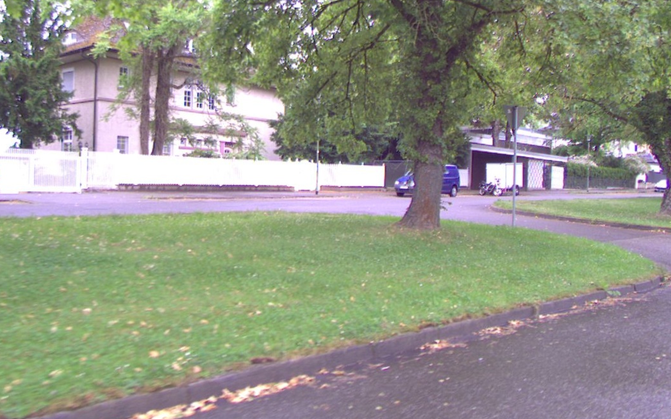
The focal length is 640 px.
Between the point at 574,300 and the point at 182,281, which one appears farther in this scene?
the point at 574,300

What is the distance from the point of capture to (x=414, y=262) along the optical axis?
9.64 metres

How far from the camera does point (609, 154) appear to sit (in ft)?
273

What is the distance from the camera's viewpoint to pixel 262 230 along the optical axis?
11.5 metres

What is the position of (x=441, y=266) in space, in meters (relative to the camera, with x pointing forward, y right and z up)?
(9.61, 1.52, -0.79)

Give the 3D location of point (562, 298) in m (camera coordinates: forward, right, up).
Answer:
(8.63, 2.86, -1.09)

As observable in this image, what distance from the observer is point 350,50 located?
51.4 ft

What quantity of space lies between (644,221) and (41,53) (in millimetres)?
26211

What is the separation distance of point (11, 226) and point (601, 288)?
9088 millimetres

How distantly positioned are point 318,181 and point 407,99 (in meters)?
18.6

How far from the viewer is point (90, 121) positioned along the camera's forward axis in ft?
108

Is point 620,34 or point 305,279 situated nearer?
point 305,279

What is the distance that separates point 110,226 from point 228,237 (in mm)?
1996

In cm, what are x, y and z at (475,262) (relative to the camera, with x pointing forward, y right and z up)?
(999, 208, -77)

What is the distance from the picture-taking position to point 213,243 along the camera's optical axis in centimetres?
967

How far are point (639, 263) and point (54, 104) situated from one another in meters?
25.9

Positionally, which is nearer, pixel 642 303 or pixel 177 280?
pixel 177 280

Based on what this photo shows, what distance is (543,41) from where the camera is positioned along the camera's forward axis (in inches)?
640

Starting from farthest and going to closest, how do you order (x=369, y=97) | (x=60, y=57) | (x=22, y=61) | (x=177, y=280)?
1. (x=60, y=57)
2. (x=22, y=61)
3. (x=369, y=97)
4. (x=177, y=280)

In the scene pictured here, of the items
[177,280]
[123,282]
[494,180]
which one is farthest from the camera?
[494,180]

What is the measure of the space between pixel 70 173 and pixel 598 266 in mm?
19975

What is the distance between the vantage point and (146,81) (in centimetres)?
2783

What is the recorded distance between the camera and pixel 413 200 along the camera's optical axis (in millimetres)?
13334
